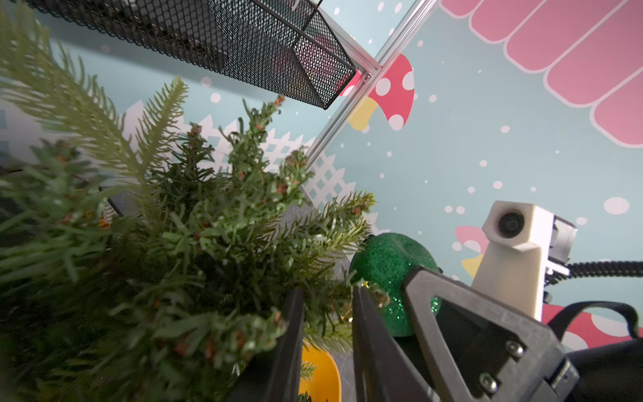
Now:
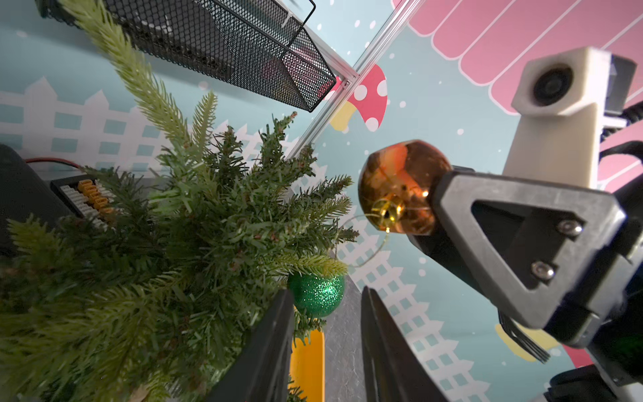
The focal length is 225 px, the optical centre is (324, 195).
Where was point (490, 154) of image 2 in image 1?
[544, 156]
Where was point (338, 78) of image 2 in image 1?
[358, 71]
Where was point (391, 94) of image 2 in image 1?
[419, 88]
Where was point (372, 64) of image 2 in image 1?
[397, 53]
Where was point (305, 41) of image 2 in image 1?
[321, 26]
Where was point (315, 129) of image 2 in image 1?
[332, 129]
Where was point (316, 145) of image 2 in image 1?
[333, 146]
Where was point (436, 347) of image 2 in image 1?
hidden
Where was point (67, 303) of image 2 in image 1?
out of view
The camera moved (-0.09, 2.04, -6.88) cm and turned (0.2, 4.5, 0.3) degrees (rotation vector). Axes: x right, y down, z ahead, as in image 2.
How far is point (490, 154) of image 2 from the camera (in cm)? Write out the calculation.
Same point in image 1: (544, 156)
Lens distortion: small
Without the rotation = (544, 156) rotated by (-0.2, -4.5, -0.3) degrees = (512, 158)
Shift in x = 512 - 490 = 22 px
Pixels from centre = 512 - 324 = 188 px
Depth = (focal length * move right - pixels from centre * move ahead) / shift = (225 * (-0.09) - 188 * (-6.88)) / 22 = (-20.25 - (-1293.44)) / 22 = 1273.19 / 22 = 57.9 cm
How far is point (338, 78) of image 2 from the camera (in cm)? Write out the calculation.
Same point in image 1: (358, 71)
Lens distortion: small, but non-square pixels can throw off triangulation
Depth ≈ 73.1 cm
